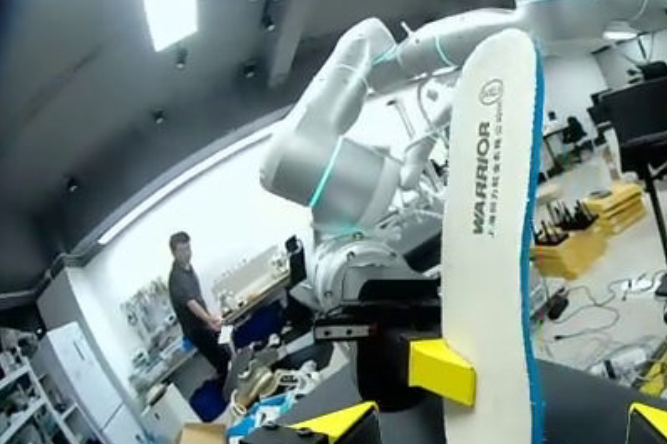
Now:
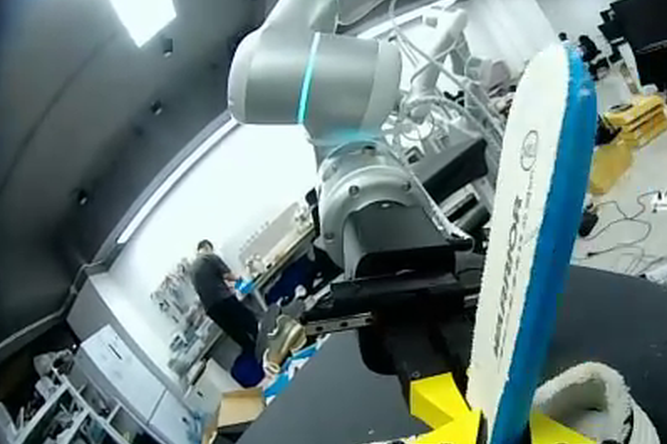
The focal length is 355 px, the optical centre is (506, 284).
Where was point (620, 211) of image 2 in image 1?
[590, 297]
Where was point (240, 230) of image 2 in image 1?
[218, 261]
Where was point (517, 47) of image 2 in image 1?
hidden
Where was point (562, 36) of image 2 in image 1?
[551, 115]
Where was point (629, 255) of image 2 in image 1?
[596, 340]
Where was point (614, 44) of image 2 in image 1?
[600, 128]
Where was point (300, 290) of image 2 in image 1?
[274, 338]
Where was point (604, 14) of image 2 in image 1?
[594, 96]
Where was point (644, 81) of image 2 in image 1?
[625, 168]
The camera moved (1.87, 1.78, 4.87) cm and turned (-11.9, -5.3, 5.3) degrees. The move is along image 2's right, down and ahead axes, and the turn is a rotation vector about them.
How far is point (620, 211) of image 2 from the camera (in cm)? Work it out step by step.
In image 1: (590, 297)
Lens distortion: too large to triangulate
Depth ≈ 185.4 cm
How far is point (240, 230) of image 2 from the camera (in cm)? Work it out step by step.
In image 1: (218, 261)
Lens distortion: too large to triangulate
Depth ≈ 352.2 cm
